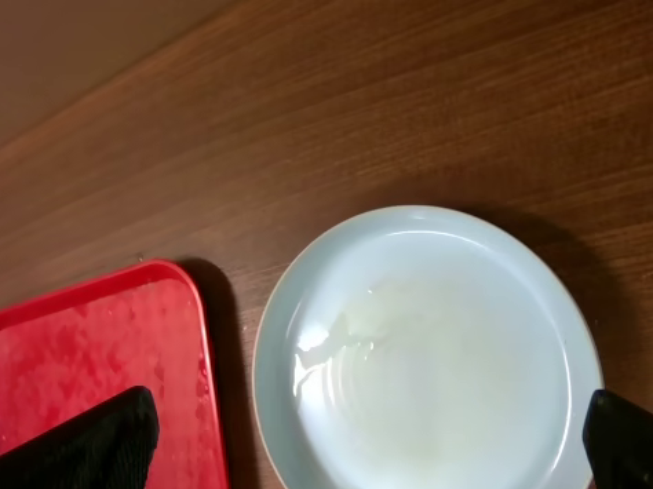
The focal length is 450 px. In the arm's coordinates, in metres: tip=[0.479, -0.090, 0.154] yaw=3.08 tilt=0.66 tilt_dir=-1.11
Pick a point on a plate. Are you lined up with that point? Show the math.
Plate: pixel (427, 373)
Spot straight below the gripper: (476, 347)
Gap right in the image ≈ -0.027 m
Gap up in the image ≈ -0.016 m
Image right, in the arm's axes = (cos(yaw), sin(yaw)) = (cos(3.08), sin(3.08)) = (-0.998, 0.062)
Image up, in the arm's axes = (-sin(yaw), cos(yaw)) = (-0.062, -0.998)
Move = gap right × image right + gap up × image up = -0.027 × (-0.998, 0.062) + (-0.016) × (-0.062, -0.998) = (0.028, 0.014) m
New position = tip + move = (0.479, -0.090) + (0.028, 0.014) = (0.507, -0.076) m
Distance to move = √(0.028² + 0.014²) = 0.031 m
Lined up (within 0.02 m)? 0.031 ≥ 0.02, so no
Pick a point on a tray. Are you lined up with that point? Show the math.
Tray: pixel (106, 336)
Spot straight below the gripper: (476, 347)
Gap right in the image ≈ -0.289 m
Gap up in the image ≈ -0.006 m, after correcting for the viewing angle (in raw pixels, the point is above the landing spot)
Image right, in the arm's axes = (cos(yaw), sin(yaw)) = (cos(3.08), sin(3.08)) = (-0.998, 0.062)
Image up, in the arm's axes = (-sin(yaw), cos(yaw)) = (-0.062, -0.998)
Move = gap right × image right + gap up × image up = -0.289 × (-0.998, 0.062) + (-0.006) × (-0.062, -0.998) = (0.289, -0.012) m
New position = tip + move = (0.479, -0.090) + (0.289, -0.012) = (0.768, -0.102) m
Distance to move = √(0.289² + (-0.012)²) = 0.289 m
Lined up (within 0.02 m)? 0.289 ≥ 0.02, so no
